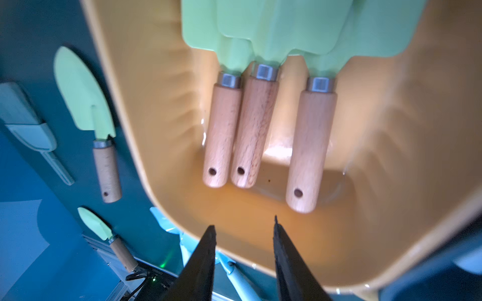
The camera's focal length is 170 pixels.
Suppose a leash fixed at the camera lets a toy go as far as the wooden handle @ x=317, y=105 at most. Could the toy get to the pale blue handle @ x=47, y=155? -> no
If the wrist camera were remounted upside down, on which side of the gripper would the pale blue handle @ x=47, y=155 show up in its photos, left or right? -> right
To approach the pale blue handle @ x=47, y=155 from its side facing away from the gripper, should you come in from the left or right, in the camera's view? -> left
